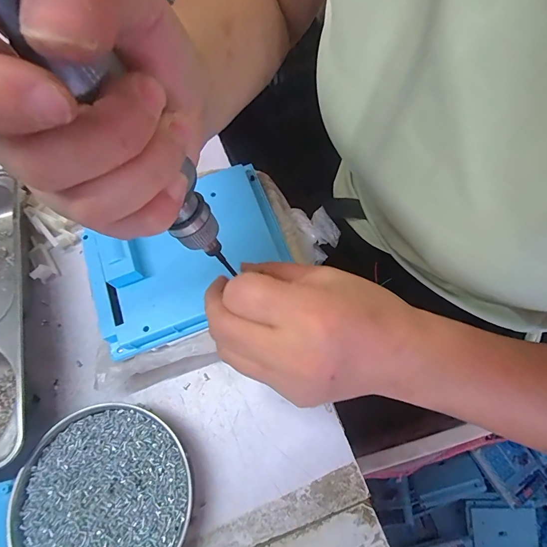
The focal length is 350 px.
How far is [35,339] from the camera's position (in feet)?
1.09

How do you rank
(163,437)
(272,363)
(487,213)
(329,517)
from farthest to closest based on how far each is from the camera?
(163,437), (329,517), (487,213), (272,363)

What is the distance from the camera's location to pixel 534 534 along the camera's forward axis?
664mm

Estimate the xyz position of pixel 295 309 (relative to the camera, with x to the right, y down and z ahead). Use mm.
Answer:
(11, 17, 164)

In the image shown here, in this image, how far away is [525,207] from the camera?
17.2cm

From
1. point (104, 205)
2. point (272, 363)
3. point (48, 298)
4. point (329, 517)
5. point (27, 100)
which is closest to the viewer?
point (27, 100)

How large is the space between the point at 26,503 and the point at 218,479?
0.14 meters

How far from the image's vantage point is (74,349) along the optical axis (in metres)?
0.32

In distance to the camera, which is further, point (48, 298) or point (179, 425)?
point (48, 298)

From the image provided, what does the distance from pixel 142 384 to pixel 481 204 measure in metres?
0.29

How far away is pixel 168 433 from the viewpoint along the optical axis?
272mm

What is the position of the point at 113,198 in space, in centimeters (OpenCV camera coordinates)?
(-5.5, -2.6, 12.6)

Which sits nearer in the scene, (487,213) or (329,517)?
(487,213)

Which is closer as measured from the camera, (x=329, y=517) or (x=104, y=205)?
(x=104, y=205)

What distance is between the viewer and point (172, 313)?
27.1 cm

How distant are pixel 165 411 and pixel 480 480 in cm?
65.8

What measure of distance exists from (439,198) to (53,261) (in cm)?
35.7

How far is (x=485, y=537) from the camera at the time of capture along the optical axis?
67.2 centimetres

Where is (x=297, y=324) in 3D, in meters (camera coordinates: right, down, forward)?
(0.011, 0.024, 0.162)

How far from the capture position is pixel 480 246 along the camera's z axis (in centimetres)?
20.6

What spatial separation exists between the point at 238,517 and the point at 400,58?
12.73 inches

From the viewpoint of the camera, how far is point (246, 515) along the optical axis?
0.26 metres

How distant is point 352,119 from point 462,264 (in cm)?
12.4
